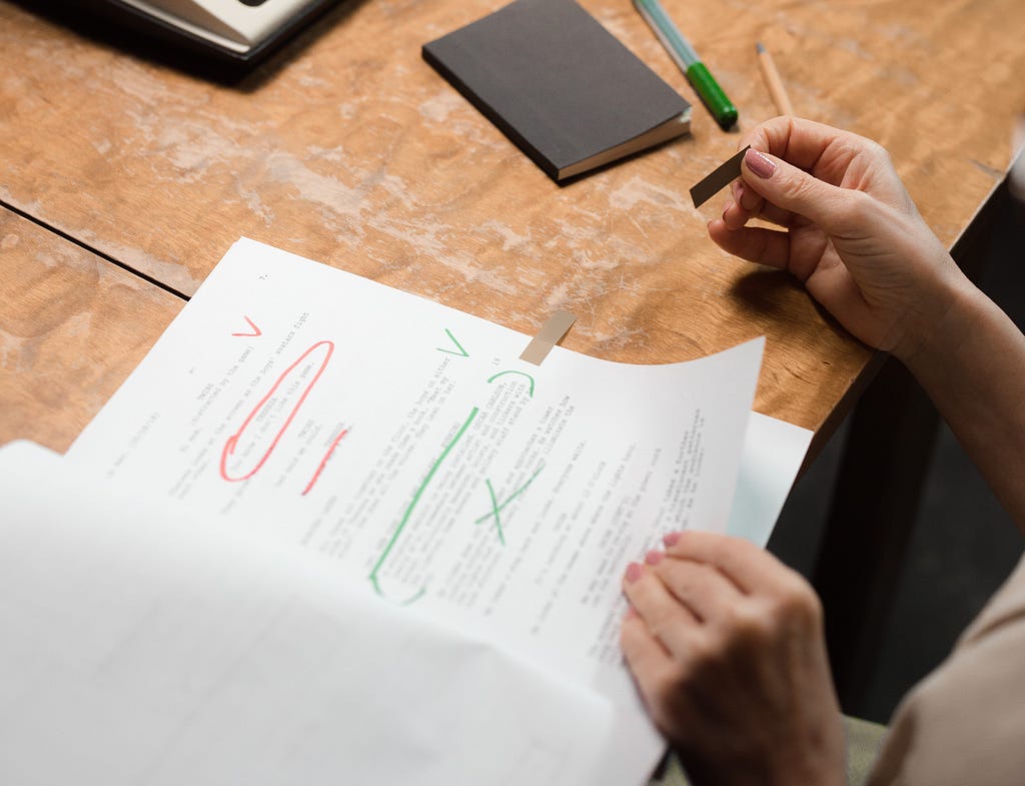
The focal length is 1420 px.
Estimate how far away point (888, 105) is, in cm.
101.9
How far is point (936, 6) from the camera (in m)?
1.104
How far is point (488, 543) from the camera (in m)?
0.768
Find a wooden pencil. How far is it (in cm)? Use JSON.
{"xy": [774, 81], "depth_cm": 101.1}
